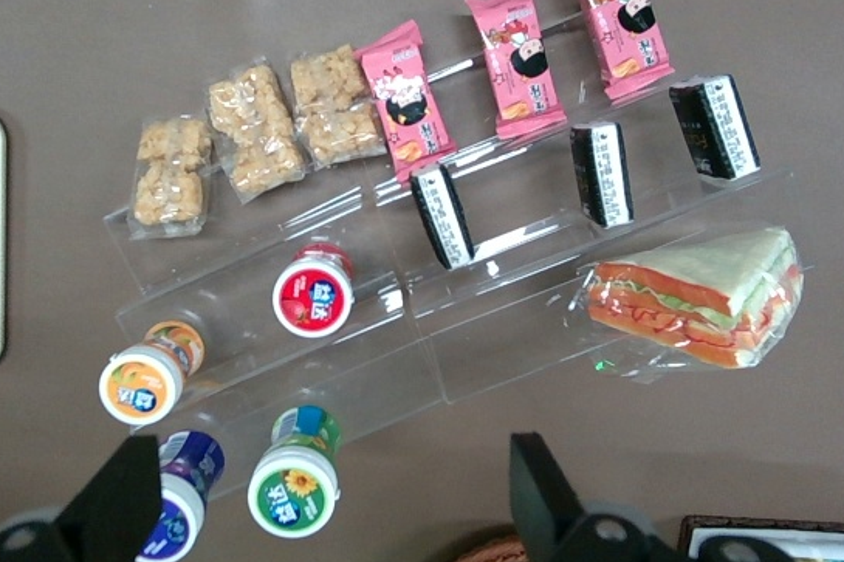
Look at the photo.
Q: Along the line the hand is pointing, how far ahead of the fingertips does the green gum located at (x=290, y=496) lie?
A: The green gum located at (x=290, y=496): 19.9 cm.
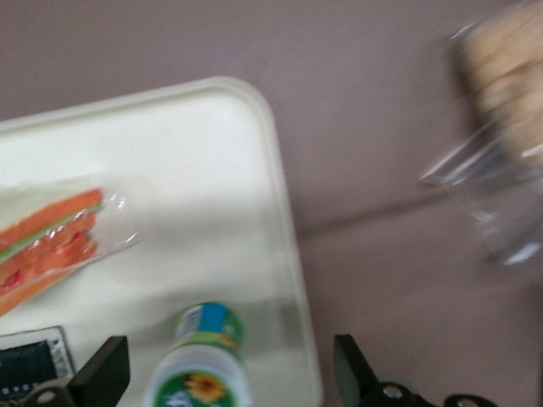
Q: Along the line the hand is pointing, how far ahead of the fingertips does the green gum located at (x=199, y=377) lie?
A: The green gum located at (x=199, y=377): 2.2 cm.
